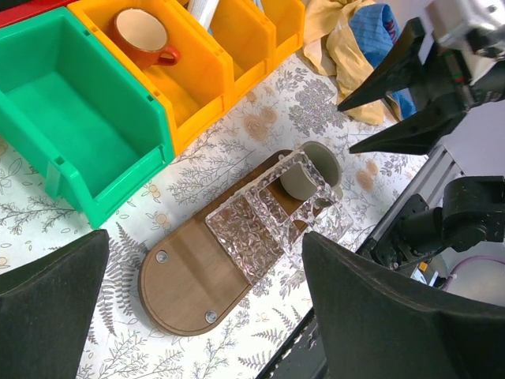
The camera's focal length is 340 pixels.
side shift to align with the orange cup: Left by 0.08m.
forward gap from the gripper tips along the gripper's pointing direction to the orange cup: 0.31m.
